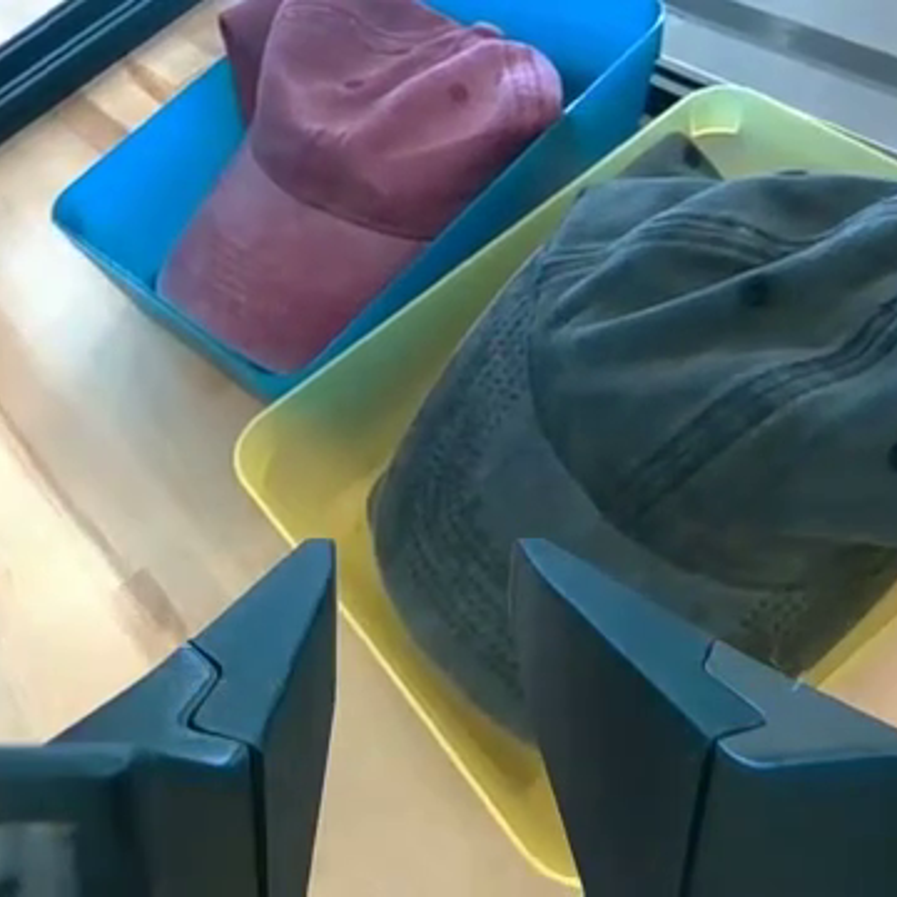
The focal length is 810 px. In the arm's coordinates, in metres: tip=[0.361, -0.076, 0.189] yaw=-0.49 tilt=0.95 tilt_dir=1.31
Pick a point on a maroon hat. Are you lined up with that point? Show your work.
Maroon hat: at (397, 100)
Going straight down, the gripper lands at: (571, 809)
Offset right in the picture ≈ -0.029 m
Offset up in the picture ≈ 0.256 m
Picture right, in the arm's axes = (cos(yaw), sin(yaw)) = (cos(-0.49), sin(-0.49)) = (0.882, -0.471)
Picture up, in the arm's axes = (-sin(yaw), cos(yaw)) = (0.471, 0.882)
Move = offset right × picture right + offset up × picture up = -0.029 × (0.882, -0.471) + 0.256 × (0.471, 0.882) = (0.095, 0.239) m
New position = tip + move = (0.361, -0.076) + (0.095, 0.239) = (0.456, 0.163) m
Distance to move = √(0.095² + 0.239²) = 0.257 m
Lined up (within 0.02 m)? 0.257 ≥ 0.02, so no
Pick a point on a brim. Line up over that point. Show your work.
Brim: at (275, 272)
Going straight down, the gripper lands at: (571, 809)
Offset right in the picture ≈ -0.094 m
Offset up in the picture ≈ 0.213 m
Picture right, in the arm's axes = (cos(yaw), sin(yaw)) = (cos(-0.49), sin(-0.49)) = (0.882, -0.471)
Picture up, in the arm's axes = (-sin(yaw), cos(yaw)) = (0.471, 0.882)
Move = offset right × picture right + offset up × picture up = -0.094 × (0.882, -0.471) + 0.213 × (0.471, 0.882) = (0.017, 0.232) m
New position = tip + move = (0.361, -0.076) + (0.017, 0.232) = (0.378, 0.156) m
Distance to move = √(0.017² + 0.232²) = 0.233 m
Already lined up (within 0.02 m)? 0.233 ≥ 0.02, so no
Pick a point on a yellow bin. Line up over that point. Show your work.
Yellow bin: at (312, 452)
Going straight down, the gripper lands at: (571, 809)
Offset right in the picture ≈ -0.078 m
Offset up in the picture ≈ 0.124 m
Picture right, in the arm's axes = (cos(yaw), sin(yaw)) = (cos(-0.49), sin(-0.49)) = (0.882, -0.471)
Picture up, in the arm's axes = (-sin(yaw), cos(yaw)) = (0.471, 0.882)
Move = offset right × picture right + offset up × picture up = -0.078 × (0.882, -0.471) + 0.124 × (0.471, 0.882) = (-0.010, 0.146) m
New position = tip + move = (0.361, -0.076) + (-0.010, 0.146) = (0.351, 0.070) m
Distance to move = √((-0.010)² + 0.146²) = 0.146 m
Already lined up (within 0.02 m)? 0.146 ≥ 0.02, so no
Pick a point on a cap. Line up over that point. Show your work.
Cap: at (801, 377)
Going straight down, the gripper lands at: (571, 809)
Offset right in the picture ≈ 0.077 m
Offset up in the picture ≈ 0.082 m
Picture right, in the arm's axes = (cos(yaw), sin(yaw)) = (cos(-0.49), sin(-0.49)) = (0.882, -0.471)
Picture up, in the arm's axes = (-sin(yaw), cos(yaw)) = (0.471, 0.882)
Move = offset right × picture right + offset up × picture up = 0.077 × (0.882, -0.471) + 0.082 × (0.471, 0.882) = (0.107, 0.036) m
New position = tip + move = (0.361, -0.076) + (0.107, 0.036) = (0.468, -0.040) m
Distance to move = √(0.107² + 0.036²) = 0.113 m
Already lined up (within 0.02 m)? 0.113 ≥ 0.02, so no
